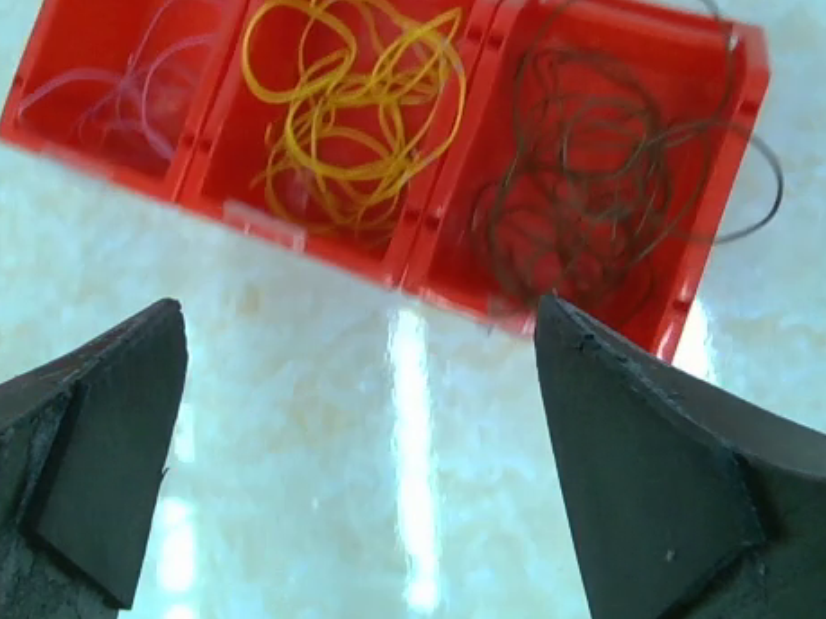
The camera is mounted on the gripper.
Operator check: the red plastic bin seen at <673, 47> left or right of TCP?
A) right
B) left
A
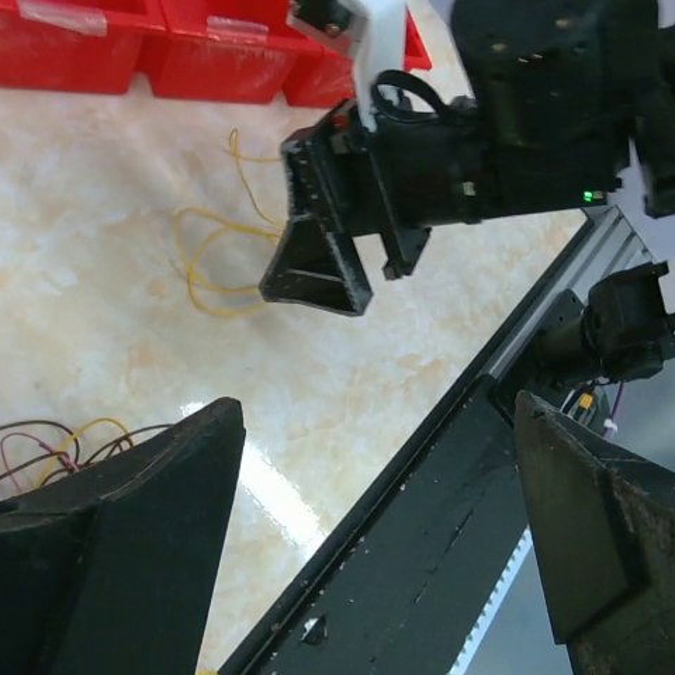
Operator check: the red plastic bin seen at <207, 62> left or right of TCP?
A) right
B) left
B
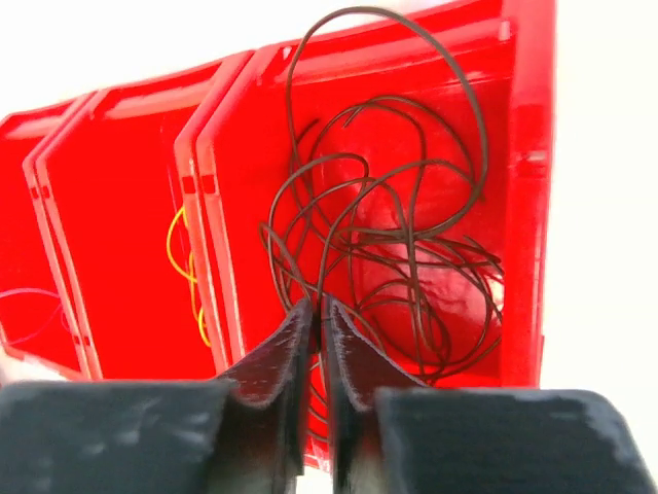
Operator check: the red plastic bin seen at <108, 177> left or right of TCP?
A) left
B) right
A
